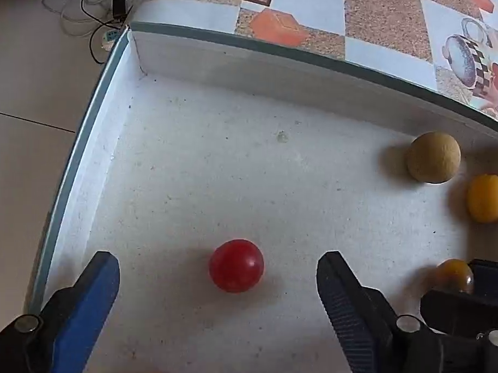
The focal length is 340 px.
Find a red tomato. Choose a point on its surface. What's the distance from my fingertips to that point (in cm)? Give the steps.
Where the fingertips would meet: at (217, 255), depth ≈ 13.1 cm
Red tomato: at (237, 263), depth ≈ 11.7 cm
Ahead = object depth − fingertip depth = 11.7 − 13.1 = -1.4 cm
Right of the fingertips ≈ 0.7 cm
Down from the fingertips ≈ 0.0 cm
Total distance = √(ahead² + right² + down²) = √((-1.4)² + 0.7² + 0.0²) = 1.6 cm
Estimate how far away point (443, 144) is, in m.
0.127
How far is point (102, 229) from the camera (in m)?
0.137
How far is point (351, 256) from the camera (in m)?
0.134
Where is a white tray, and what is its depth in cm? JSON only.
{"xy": [210, 138], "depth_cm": 15.0}
